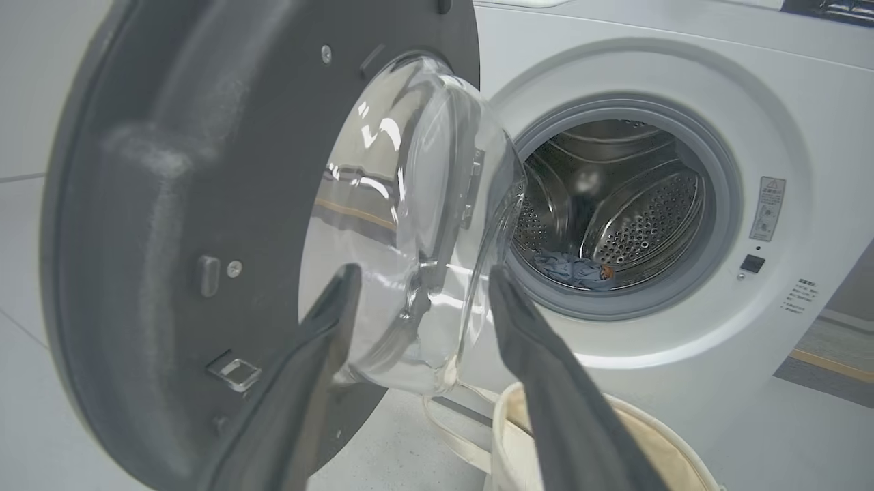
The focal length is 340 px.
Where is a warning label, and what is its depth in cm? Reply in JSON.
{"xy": [772, 188], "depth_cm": 40.3}
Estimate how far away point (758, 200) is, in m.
0.413
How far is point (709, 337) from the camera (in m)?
0.483
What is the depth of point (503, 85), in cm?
46.8
